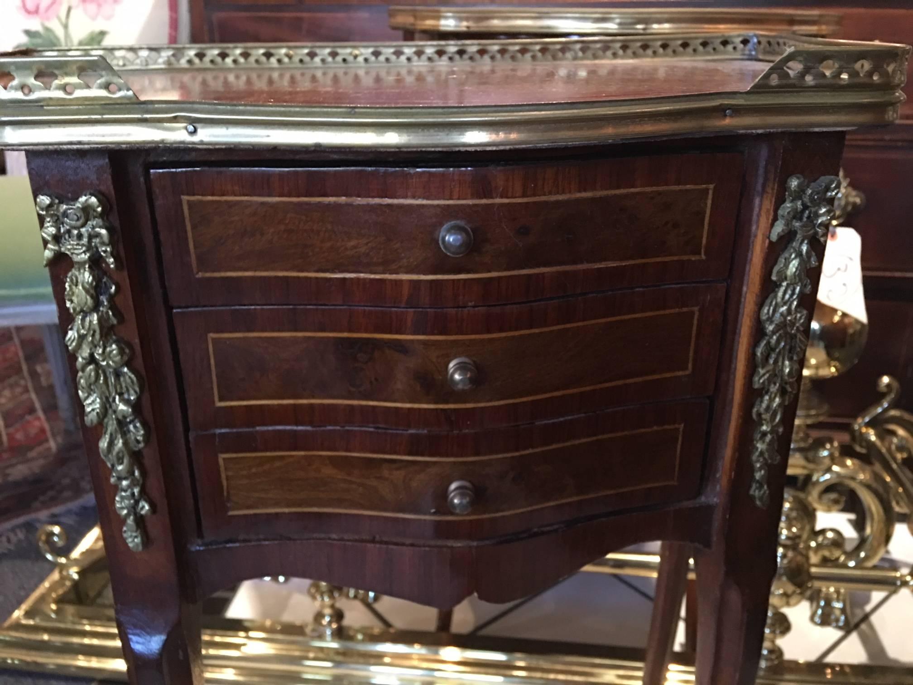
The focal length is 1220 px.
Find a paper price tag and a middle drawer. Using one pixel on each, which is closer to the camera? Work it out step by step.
Paper price tag: pixel (843, 273), depth ≈ 67.0 cm
Middle drawer: pixel (448, 361), depth ≈ 48.3 cm
Compare the depths: 48.3 < 67.0
Answer: middle drawer
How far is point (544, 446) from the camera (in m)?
0.510
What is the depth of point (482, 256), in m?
0.467
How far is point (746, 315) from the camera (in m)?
0.501
